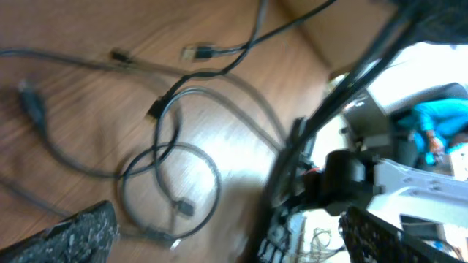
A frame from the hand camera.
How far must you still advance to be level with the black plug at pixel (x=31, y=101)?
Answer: 0.156 meters
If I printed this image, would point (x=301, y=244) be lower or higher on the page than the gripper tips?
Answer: lower
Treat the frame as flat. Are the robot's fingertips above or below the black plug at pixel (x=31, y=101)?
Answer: below
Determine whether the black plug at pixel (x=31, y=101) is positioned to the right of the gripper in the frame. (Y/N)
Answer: N
